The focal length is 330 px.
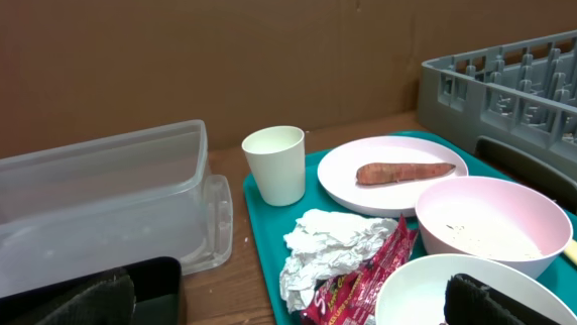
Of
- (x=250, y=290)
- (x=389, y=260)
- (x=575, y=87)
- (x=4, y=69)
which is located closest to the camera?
(x=389, y=260)

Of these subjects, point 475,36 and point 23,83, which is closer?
point 23,83

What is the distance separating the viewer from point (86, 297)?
74 millimetres

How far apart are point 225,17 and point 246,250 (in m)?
0.370

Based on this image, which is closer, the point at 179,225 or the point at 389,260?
the point at 389,260

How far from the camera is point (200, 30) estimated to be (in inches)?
20.75

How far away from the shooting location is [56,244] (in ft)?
1.029

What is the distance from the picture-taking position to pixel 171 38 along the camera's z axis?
52.7 cm

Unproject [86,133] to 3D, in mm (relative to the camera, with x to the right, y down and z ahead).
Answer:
(-358, -51, 580)

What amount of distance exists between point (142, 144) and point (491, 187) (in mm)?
421

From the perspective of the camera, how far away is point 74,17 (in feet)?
1.625

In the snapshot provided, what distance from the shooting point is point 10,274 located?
0.342 m

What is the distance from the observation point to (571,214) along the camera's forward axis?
0.314 m

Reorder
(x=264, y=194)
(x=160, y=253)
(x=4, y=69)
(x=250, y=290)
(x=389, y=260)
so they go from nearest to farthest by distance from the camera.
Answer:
(x=389, y=260), (x=250, y=290), (x=160, y=253), (x=264, y=194), (x=4, y=69)

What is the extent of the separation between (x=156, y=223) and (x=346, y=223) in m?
0.188

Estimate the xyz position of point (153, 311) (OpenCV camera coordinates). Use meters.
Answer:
(-0.125, 0.138, 0.299)

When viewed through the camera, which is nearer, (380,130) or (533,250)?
(533,250)

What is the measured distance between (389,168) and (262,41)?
30.1 centimetres

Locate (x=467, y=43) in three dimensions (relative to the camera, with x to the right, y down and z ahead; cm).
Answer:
(33.1, -21.9, 60.4)

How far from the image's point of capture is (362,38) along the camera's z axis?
0.569 m

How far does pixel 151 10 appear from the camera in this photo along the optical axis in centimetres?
50.4

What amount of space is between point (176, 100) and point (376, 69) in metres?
0.362

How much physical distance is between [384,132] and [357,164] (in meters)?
0.131
